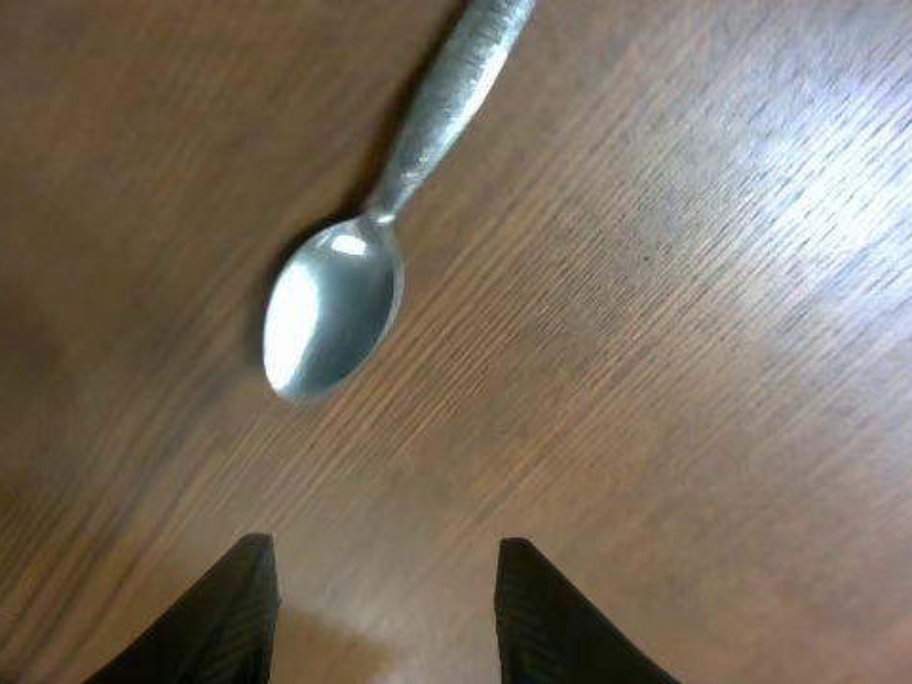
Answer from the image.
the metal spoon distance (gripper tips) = 3 inches.
